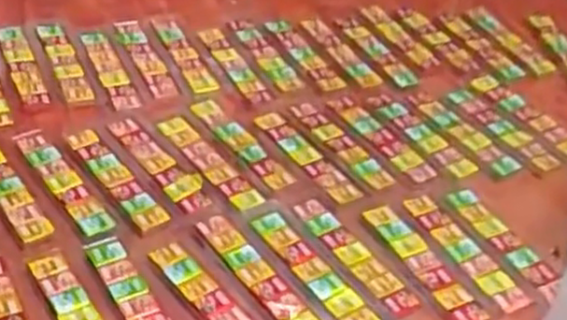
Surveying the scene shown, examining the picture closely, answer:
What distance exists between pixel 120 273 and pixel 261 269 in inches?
3.96

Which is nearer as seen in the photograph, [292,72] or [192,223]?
[192,223]

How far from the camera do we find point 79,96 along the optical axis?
0.628m

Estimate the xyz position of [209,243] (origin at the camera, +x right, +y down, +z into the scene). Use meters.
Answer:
(-0.054, 0.061, 0.526)

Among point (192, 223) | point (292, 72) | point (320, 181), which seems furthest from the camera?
point (292, 72)

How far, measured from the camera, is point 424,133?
2.223 feet

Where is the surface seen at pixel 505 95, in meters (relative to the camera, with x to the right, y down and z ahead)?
(0.205, -0.057, 0.750)

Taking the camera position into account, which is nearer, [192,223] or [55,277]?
[55,277]

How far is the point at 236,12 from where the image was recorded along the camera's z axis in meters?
0.812

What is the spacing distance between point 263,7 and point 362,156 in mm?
251

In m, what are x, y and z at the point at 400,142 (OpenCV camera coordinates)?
(0.097, -0.013, 0.660)

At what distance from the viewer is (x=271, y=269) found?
520 millimetres

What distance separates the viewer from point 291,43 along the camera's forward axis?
0.755 m

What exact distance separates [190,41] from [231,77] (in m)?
0.063

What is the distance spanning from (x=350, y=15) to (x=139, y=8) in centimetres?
22.0

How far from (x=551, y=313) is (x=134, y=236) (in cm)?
29.0

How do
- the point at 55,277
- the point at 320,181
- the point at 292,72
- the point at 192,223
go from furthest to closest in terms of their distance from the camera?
the point at 292,72, the point at 320,181, the point at 192,223, the point at 55,277

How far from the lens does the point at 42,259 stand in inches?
18.90

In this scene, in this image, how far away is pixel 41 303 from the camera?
45.3 centimetres

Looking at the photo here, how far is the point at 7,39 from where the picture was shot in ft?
2.180

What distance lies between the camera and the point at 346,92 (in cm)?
71.0

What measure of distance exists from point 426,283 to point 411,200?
0.279ft

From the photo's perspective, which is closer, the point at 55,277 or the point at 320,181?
the point at 55,277
